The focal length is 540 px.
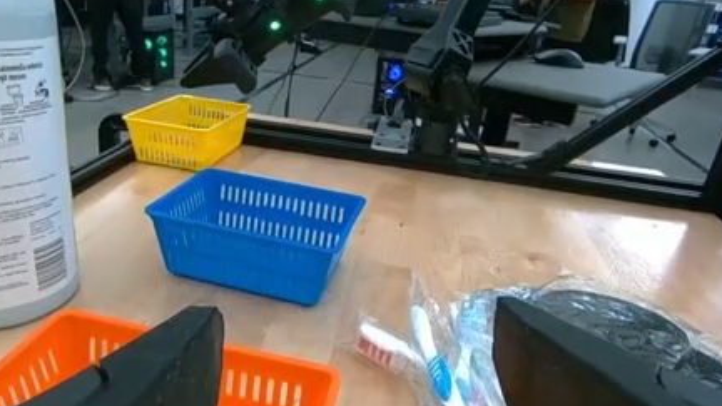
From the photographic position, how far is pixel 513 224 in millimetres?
615

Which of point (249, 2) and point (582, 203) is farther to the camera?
point (582, 203)

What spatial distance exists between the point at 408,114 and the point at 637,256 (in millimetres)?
373

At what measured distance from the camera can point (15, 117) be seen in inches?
11.64

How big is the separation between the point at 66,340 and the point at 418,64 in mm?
548

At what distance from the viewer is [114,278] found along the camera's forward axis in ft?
1.34

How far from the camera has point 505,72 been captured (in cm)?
123.5

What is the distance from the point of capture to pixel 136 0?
314.0 cm

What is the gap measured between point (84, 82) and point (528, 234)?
3.41 metres

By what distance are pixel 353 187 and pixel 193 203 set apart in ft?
0.78

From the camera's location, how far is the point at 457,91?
2.326 feet

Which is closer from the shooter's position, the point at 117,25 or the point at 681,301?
the point at 681,301

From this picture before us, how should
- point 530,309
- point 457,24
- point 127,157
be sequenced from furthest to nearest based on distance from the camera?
point 457,24 → point 127,157 → point 530,309

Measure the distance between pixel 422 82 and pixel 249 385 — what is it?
0.52m

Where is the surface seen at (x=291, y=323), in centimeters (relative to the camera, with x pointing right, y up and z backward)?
(-5.1, -8.8, -38.8)

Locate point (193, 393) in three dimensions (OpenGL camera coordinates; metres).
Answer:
(-0.027, -0.030, -0.082)

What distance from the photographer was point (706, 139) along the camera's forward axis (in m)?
3.32

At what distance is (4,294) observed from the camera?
1.062 ft

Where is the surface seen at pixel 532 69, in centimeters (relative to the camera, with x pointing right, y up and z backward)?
(39.0, 30.7, -130.4)

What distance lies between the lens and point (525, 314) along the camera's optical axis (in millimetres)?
97

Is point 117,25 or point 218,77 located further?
point 117,25

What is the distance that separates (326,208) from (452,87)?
30.3 cm

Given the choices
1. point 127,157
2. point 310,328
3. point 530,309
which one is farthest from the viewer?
point 127,157
